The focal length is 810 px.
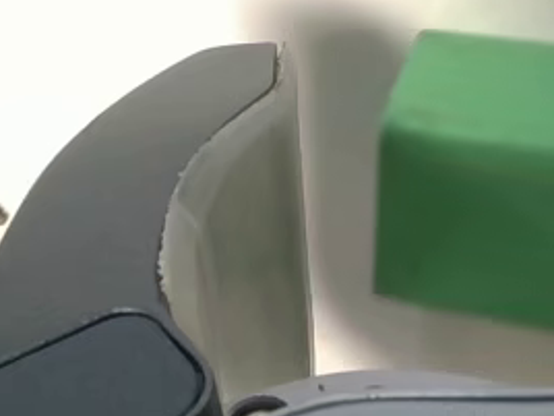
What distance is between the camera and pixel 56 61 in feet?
0.665

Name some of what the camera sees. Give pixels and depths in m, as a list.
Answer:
- green cube (503, 181): 0.127 m

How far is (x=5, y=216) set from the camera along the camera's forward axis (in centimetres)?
24.2

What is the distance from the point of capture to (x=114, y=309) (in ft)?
0.250

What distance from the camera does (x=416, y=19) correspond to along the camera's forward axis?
0.541 feet

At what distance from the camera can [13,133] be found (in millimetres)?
222

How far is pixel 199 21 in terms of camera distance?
182mm

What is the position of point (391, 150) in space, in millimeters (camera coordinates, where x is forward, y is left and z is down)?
(131, -19, -10)

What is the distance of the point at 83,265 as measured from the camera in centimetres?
8.1

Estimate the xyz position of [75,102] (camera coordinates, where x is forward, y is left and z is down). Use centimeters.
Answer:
(20.9, 5.2, -2.8)

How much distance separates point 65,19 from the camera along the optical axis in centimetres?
19.4

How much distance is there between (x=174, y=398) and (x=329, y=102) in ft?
0.403
